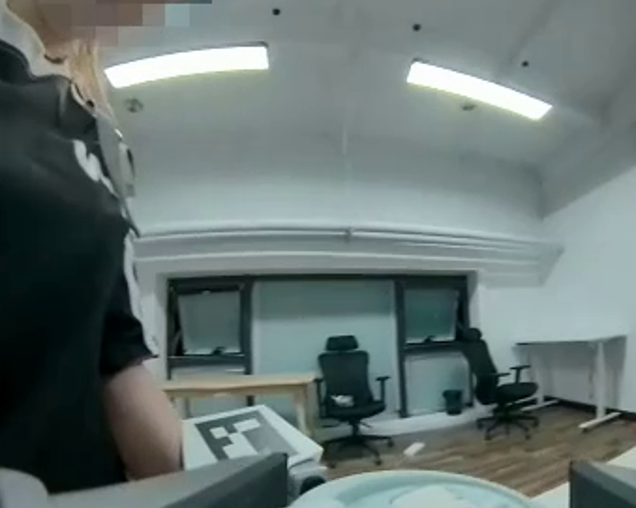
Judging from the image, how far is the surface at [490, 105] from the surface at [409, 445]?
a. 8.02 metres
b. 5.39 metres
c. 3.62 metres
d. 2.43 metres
c. 3.62 metres
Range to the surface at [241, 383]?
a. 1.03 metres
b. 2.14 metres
b. 2.14 metres
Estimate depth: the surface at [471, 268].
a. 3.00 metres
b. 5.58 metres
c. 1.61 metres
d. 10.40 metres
a. 3.00 metres
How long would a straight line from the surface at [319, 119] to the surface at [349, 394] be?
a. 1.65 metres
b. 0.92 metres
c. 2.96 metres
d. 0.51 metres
c. 2.96 metres
